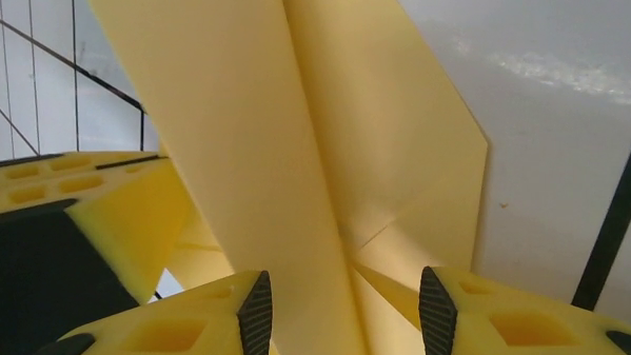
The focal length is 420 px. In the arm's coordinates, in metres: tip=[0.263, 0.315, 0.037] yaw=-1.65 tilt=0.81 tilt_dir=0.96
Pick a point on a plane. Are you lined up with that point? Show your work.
Plane: at (316, 91)
Where the gripper would land if it went straight down: (407, 258)
Gap right in the picture: about -0.031 m
Gap up in the picture: about 0.046 m
Picture right, in the arm's axes = (cos(yaw), sin(yaw)) = (cos(-1.65), sin(-1.65)) = (-0.079, -0.997)
Picture up, in the arm's axes = (-sin(yaw), cos(yaw)) = (0.997, -0.079)
Move = gap right * picture right + gap up * picture up = -0.031 * (-0.079, -0.997) + 0.046 * (0.997, -0.079) = (0.048, 0.027) m
Goal = tip + move = (0.263, 0.315) + (0.048, 0.027) = (0.311, 0.342) m
Distance to move = sqrt(0.048^2 + 0.027^2) = 0.055 m
Lined up (within 0.02 m)? 0.055 >= 0.02, so no
